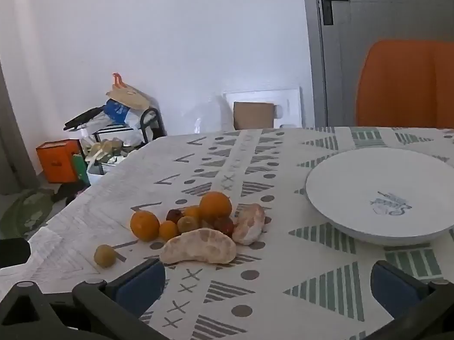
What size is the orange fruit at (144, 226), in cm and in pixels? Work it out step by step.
Real size ≈ 3.9 cm
Edges: (144, 210), (144, 241)
Size in pixels = 241 − 210 = 31 px
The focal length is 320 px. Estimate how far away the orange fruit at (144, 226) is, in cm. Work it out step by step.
Depth = focal length × real size ÷ size in pixels = 320 × 3.9 ÷ 31 = 40.3 cm
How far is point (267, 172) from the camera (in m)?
0.49
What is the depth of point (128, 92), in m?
1.91
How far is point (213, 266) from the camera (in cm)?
34.1
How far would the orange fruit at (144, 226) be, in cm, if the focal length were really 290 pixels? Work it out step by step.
Depth = focal length × real size ÷ size in pixels = 290 × 3.9 ÷ 31 = 36.5 cm
